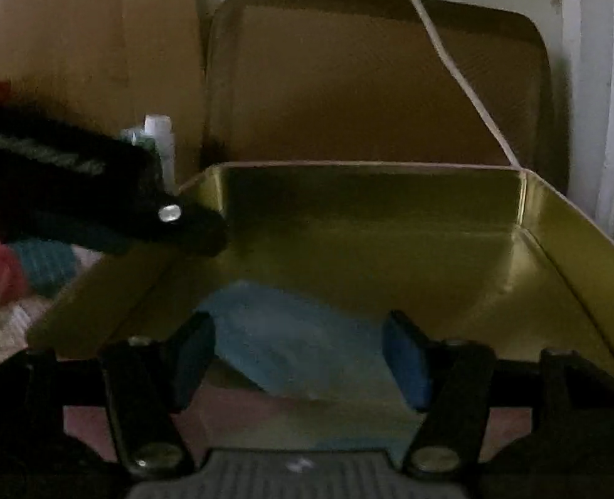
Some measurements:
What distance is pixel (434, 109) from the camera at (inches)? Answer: 16.5
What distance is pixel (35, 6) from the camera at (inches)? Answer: 16.6
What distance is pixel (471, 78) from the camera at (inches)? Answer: 15.8
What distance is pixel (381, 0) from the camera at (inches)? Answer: 15.7
